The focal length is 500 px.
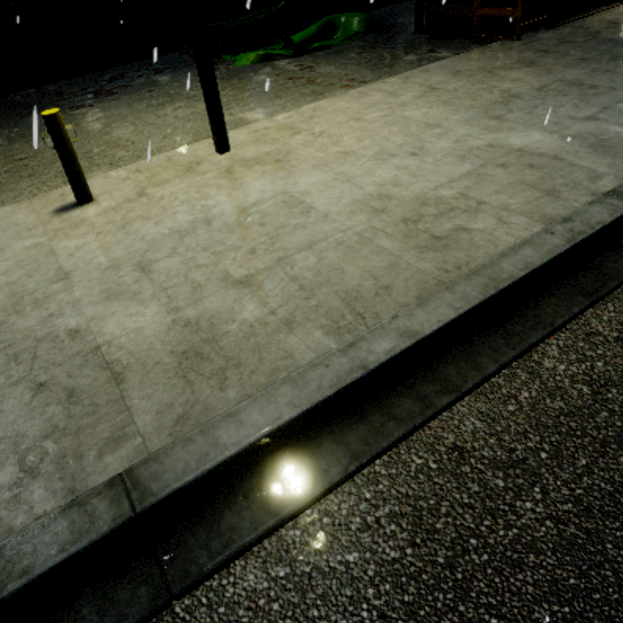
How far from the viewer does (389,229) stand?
16.2ft

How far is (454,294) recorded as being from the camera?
4.07m

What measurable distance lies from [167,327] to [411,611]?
8.54 feet

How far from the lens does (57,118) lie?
549 cm

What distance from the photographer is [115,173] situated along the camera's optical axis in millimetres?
6882

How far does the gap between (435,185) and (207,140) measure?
12.5 feet

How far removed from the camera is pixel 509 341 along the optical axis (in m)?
3.93

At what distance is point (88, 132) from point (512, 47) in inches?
332

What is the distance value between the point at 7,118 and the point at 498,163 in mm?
10496

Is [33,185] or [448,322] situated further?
[33,185]

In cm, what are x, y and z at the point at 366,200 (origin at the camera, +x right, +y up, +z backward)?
(59, 125, -547)

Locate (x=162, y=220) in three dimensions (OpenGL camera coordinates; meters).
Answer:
(-1.73, 1.06, -5.61)

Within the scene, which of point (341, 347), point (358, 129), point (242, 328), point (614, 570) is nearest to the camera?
point (614, 570)

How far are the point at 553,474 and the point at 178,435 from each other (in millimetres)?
2296

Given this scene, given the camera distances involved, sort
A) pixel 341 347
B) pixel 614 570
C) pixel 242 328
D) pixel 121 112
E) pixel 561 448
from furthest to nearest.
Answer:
pixel 121 112, pixel 242 328, pixel 341 347, pixel 561 448, pixel 614 570

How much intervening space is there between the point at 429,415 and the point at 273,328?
1314 millimetres

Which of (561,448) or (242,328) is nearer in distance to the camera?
(561,448)

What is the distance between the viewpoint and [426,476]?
3.24m

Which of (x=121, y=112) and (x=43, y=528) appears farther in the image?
(x=121, y=112)

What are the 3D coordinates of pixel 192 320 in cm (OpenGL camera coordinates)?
(-101, -6, -418)

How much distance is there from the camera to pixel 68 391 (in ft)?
12.1

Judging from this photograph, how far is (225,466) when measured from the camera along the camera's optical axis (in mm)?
3152

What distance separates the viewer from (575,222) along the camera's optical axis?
467 cm
